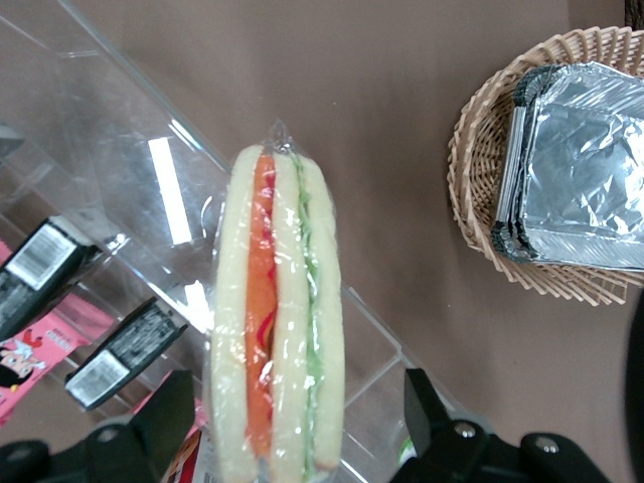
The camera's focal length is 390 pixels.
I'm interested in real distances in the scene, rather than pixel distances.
> Determine the distance from the spot at pixel column 378, row 114 to the spot at pixel column 302, row 38.
9.4 cm
> What's the camera depth reading for the spot at pixel column 410, row 351?
41.1 cm
> Tell me the distance between the camera and the spot at pixel column 522, row 222.
30.8 cm
